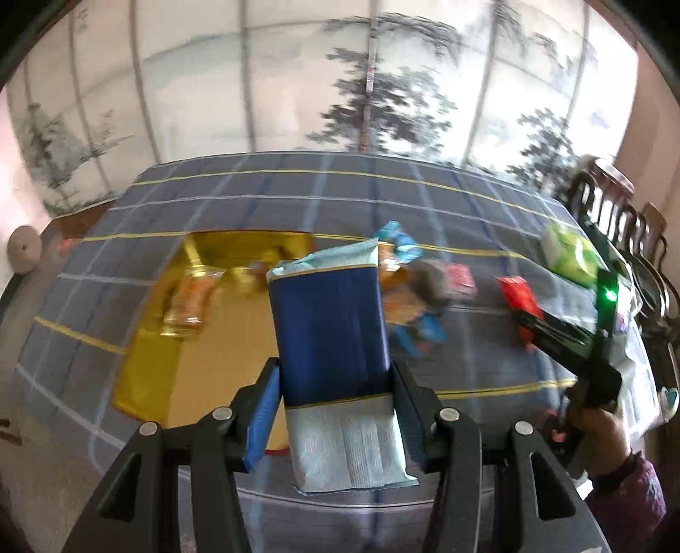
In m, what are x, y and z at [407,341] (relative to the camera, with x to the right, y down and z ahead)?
(0.072, 0.048, 0.251)

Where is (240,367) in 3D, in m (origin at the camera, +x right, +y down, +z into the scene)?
(-0.096, 0.076, 0.247)

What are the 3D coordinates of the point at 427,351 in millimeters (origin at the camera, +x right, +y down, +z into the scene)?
(100, 63, 265)

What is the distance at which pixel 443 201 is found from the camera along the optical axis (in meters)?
0.461

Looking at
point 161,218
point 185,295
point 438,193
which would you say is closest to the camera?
point 185,295

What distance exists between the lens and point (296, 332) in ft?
0.365

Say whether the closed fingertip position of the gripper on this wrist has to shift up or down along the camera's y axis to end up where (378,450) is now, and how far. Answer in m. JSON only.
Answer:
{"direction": "down", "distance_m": 0.032}

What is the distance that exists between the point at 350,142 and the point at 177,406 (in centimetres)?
107.1

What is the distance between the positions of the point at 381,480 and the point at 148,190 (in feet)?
2.327

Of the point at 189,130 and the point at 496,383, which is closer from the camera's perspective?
the point at 496,383

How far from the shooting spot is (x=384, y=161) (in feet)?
1.847

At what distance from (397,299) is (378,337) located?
0.180 metres

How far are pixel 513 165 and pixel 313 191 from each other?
1138 millimetres

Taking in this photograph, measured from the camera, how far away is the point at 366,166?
534 millimetres

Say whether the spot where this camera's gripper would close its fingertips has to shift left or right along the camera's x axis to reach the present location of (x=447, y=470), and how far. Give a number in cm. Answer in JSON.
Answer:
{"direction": "right", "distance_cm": 3.0}

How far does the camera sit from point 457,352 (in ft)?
0.868

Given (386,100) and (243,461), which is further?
(386,100)

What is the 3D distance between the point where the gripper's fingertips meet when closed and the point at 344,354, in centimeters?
2.2

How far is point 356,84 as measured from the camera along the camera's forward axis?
0.747m

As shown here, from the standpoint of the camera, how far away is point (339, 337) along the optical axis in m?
0.112

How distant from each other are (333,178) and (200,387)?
1.452 ft

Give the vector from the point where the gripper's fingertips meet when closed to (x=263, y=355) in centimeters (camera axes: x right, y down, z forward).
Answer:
(-7.3, 2.9, 12.6)

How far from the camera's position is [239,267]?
32.0cm

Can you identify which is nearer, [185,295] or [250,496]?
[250,496]

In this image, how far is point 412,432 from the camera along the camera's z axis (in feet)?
0.258

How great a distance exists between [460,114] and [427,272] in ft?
3.282

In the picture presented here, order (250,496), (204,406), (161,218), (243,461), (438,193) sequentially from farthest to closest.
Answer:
1. (438,193)
2. (161,218)
3. (204,406)
4. (250,496)
5. (243,461)
